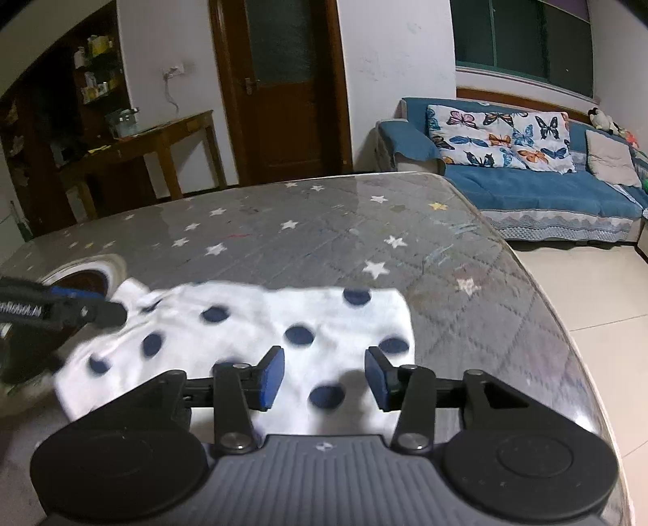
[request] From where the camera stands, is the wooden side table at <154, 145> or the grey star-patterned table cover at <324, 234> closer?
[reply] The grey star-patterned table cover.
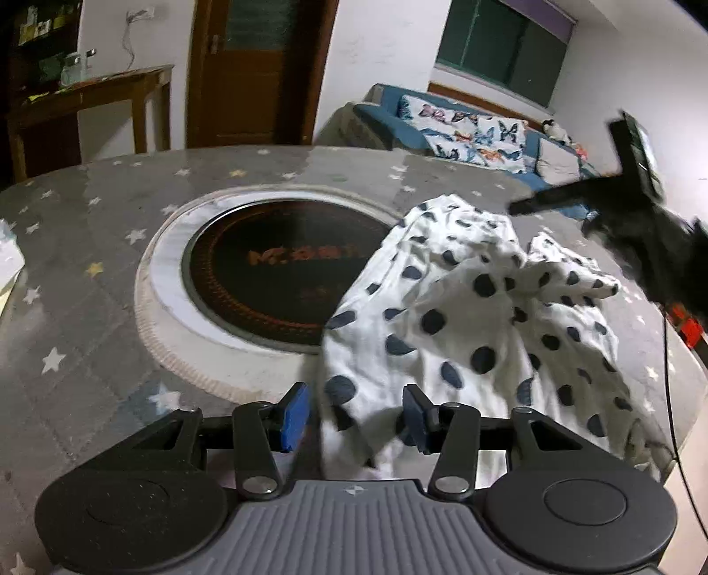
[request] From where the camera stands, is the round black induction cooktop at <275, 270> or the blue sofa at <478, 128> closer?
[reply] The round black induction cooktop.
